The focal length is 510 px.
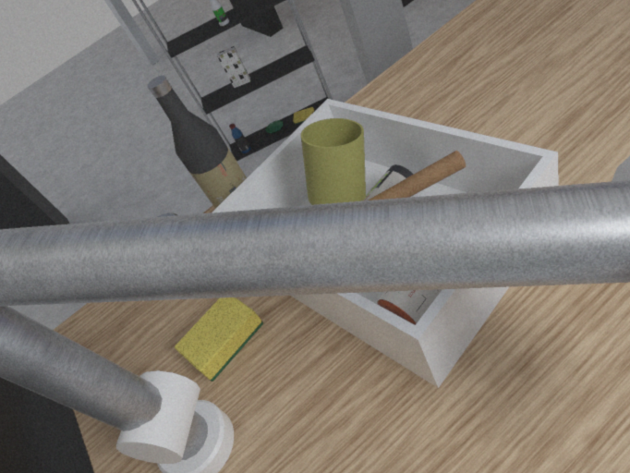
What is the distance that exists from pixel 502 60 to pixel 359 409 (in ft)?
2.353

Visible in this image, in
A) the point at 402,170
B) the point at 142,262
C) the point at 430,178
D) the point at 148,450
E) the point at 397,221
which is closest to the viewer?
the point at 397,221

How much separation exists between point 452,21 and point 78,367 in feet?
3.347

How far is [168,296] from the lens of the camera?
344 mm

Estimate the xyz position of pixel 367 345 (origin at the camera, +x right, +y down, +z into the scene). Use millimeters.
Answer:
(70, 146, 690)

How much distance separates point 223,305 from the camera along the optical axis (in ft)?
2.551

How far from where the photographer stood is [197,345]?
0.744 m

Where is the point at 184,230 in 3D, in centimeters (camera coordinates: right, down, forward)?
(-8.5, -0.4, 33.1)

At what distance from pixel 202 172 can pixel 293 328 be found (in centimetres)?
28.7

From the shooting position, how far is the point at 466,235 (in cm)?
28.6

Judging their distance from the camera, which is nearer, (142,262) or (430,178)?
(142,262)

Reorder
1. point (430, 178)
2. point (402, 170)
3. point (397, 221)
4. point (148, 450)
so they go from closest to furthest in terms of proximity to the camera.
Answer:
1. point (397, 221)
2. point (148, 450)
3. point (430, 178)
4. point (402, 170)

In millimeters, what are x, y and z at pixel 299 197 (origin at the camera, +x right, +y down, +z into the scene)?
(-27, -69, 903)

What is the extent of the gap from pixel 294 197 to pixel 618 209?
655 millimetres

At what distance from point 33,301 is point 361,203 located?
9.69 inches

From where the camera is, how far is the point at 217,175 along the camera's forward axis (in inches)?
32.52

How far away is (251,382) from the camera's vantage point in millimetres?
716

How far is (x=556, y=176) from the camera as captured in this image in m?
0.655

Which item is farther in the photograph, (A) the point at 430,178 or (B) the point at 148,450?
(A) the point at 430,178

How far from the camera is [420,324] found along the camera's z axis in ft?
1.787

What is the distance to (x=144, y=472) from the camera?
2.248 ft

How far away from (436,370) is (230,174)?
453 millimetres
